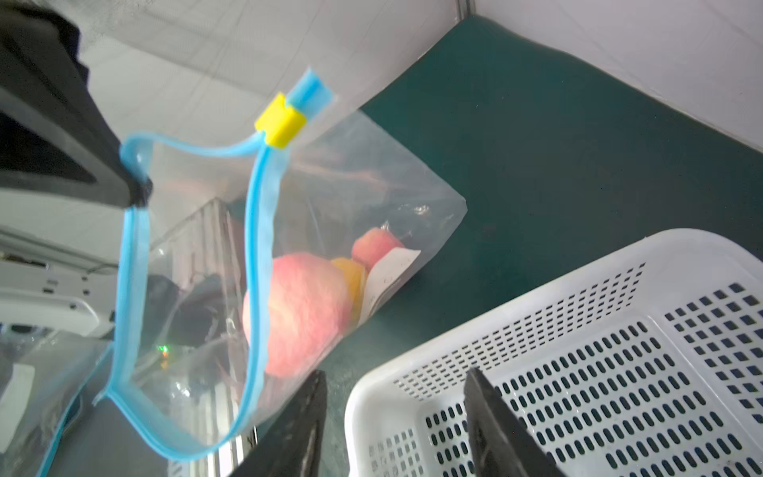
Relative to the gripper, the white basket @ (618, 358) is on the right.
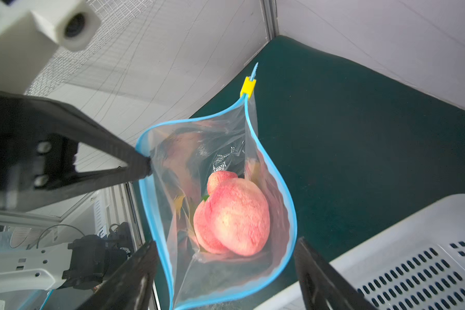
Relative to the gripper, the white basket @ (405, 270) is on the right.
